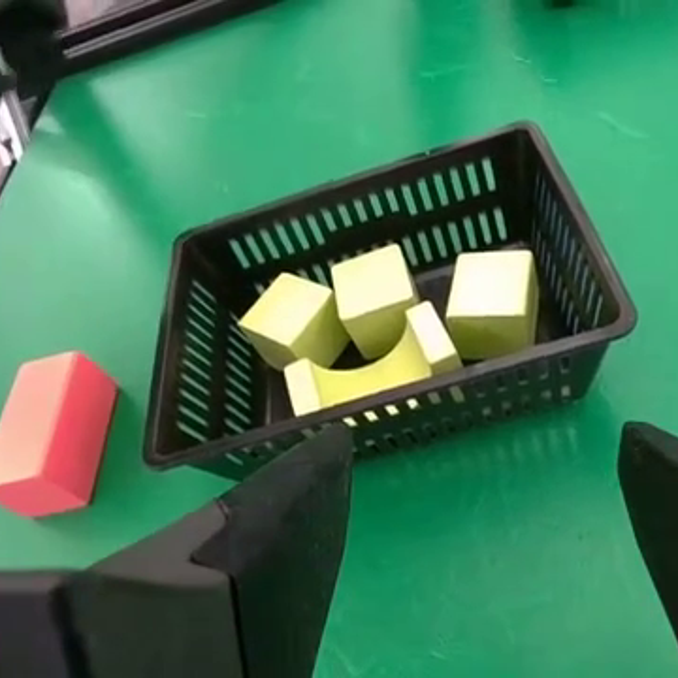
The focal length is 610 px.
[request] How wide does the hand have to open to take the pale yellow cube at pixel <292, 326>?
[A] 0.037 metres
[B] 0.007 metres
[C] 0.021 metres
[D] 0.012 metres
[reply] A
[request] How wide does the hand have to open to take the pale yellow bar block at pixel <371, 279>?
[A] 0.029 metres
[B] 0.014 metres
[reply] A
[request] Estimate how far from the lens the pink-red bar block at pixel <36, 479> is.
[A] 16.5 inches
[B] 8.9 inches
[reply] B
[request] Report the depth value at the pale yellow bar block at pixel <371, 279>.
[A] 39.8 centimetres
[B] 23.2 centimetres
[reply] B
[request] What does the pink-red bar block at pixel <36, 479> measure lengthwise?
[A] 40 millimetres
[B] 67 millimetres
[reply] B
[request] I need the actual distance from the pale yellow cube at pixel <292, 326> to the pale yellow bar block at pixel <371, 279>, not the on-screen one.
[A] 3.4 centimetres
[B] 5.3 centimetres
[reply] A
